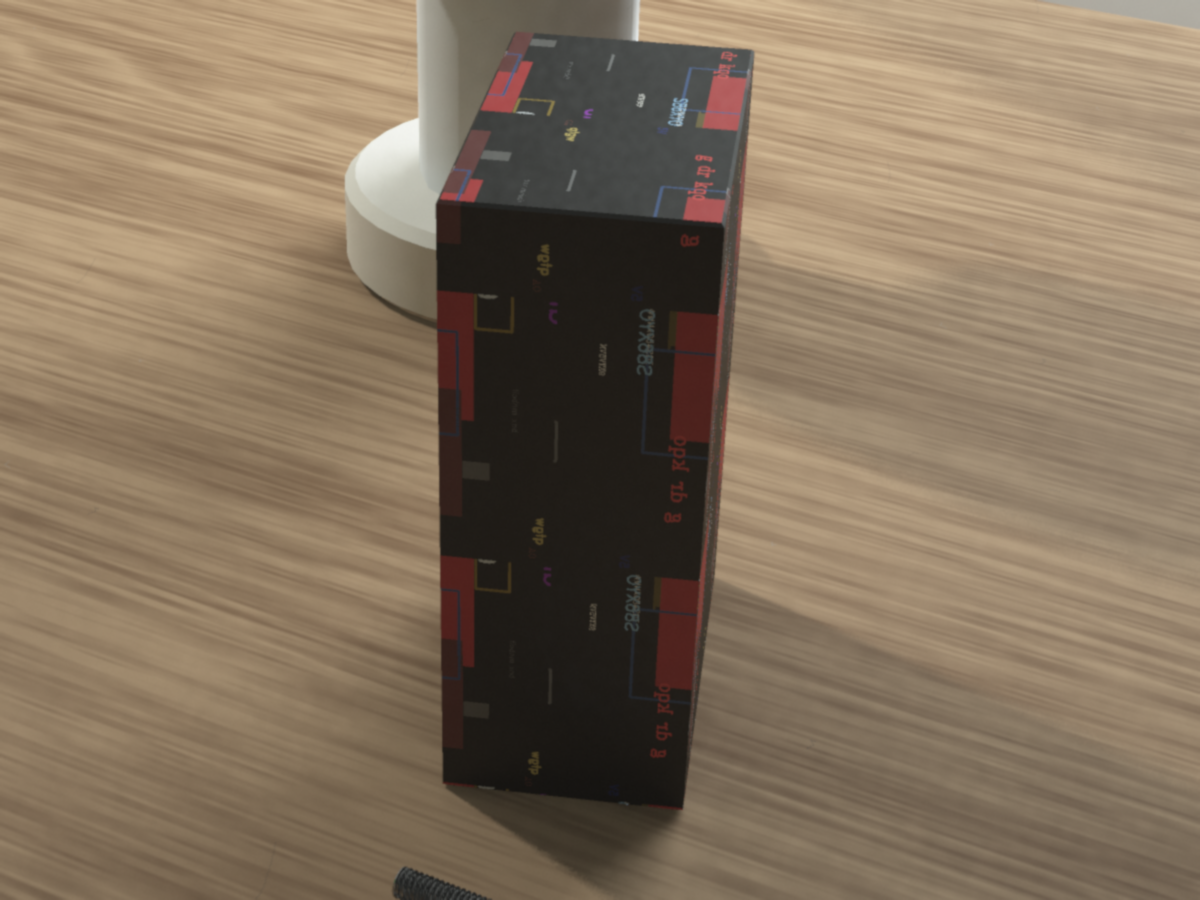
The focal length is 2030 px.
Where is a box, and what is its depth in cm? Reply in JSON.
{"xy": [585, 411], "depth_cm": 44.8}
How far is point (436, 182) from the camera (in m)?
0.724
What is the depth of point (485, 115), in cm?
46.5
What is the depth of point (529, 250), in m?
0.429
